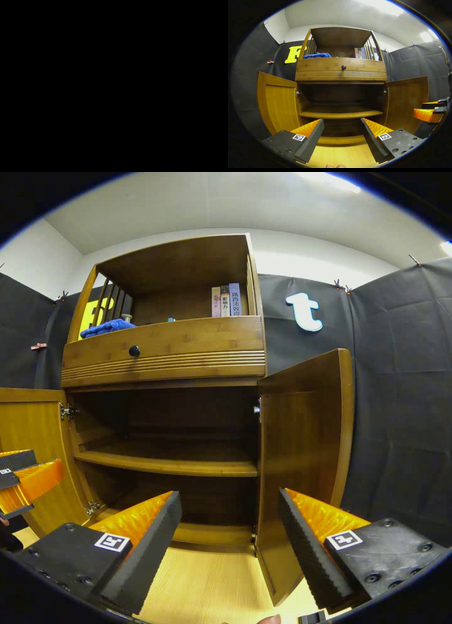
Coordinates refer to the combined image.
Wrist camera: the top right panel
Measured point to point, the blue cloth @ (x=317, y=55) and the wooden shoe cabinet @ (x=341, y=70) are 21.5 cm apart.
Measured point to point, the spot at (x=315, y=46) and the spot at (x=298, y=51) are 30.1 cm apart.
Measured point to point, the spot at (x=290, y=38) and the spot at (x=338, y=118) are 148.4 cm apart.
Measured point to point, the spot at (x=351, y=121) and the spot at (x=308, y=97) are 55.1 cm apart.
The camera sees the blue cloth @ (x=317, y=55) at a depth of 45.8 cm.
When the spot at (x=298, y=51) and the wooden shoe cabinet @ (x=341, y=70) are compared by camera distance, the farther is the spot at (x=298, y=51).
